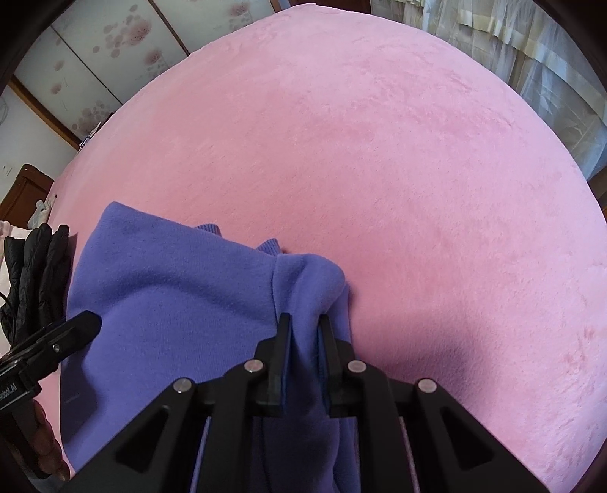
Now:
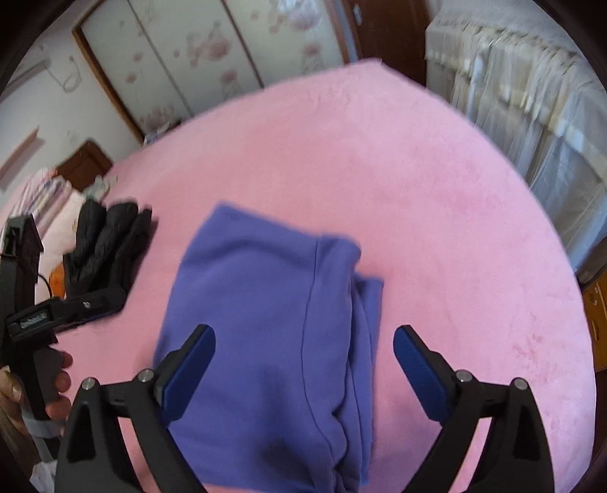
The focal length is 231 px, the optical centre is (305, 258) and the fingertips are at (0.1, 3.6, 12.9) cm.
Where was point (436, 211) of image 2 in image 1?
[419, 138]
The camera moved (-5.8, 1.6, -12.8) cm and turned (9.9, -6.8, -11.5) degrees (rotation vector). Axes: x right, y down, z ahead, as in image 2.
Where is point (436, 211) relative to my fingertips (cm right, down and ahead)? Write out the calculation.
Match in image 1: (419, 138)
Lens distortion: too large to triangulate
Depth by eye ~ 27.6 cm
Right of the camera ~ 18.1 cm
Down from the camera ~ -6.5 cm
From the fingertips = (right, down, depth) - fingertips = (18.1, -6.5, 27.6) - (0.1, 3.6, 12.9) = (18.0, -10.1, 14.7) cm
Would closing now pinch that exact spot? no
